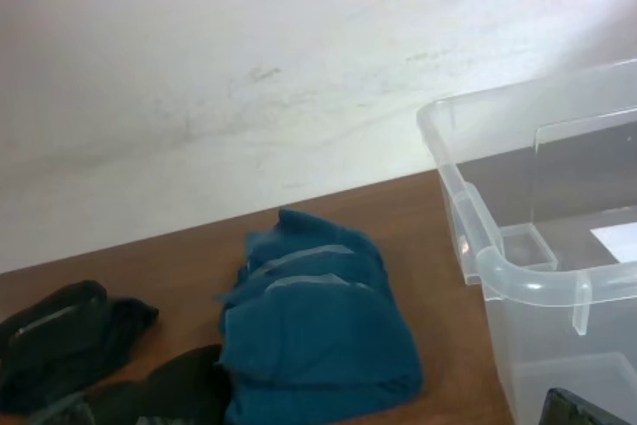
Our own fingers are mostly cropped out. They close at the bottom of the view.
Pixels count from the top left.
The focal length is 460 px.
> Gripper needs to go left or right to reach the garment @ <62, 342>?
left
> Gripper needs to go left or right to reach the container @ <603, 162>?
right
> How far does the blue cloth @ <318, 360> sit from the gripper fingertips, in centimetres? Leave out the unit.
18.4
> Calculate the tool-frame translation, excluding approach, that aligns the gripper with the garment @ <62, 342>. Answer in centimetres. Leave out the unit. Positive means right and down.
[-22.4, 16.8]
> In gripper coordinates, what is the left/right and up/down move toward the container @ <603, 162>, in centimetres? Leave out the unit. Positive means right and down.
[25.1, 3.2]
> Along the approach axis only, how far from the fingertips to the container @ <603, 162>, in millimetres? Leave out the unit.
330
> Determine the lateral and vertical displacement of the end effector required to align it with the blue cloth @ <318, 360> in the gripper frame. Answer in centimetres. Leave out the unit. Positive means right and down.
[-0.2, 10.7]
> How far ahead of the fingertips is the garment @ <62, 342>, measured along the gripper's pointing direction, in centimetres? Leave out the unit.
24.6
